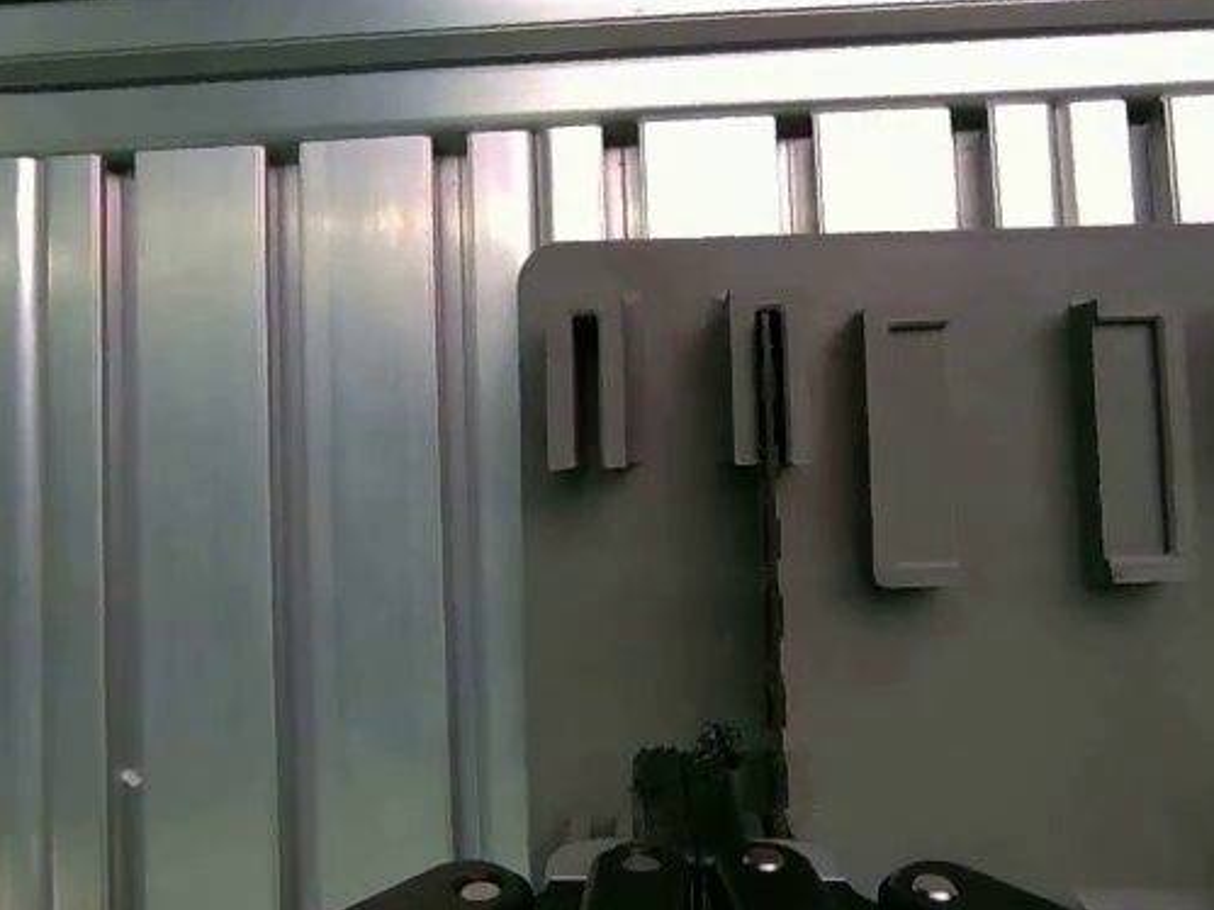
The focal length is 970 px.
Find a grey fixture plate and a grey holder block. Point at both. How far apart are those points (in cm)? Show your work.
Grey fixture plate: at (1052, 718), depth ~ 20.3 cm
Grey holder block: at (1130, 354), depth ~ 19.7 cm
Offset across the image ~ 7.8 cm
Depth offset = 20.3 - 19.7 = 0.6 cm
Distance = sqrt(offset across the image**2 + depth offset**2) = sqrt(7.8**2 + 0.6**2) = 7.8 cm
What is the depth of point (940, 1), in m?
0.22
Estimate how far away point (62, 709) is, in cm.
22.1
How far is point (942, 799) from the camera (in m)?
0.20
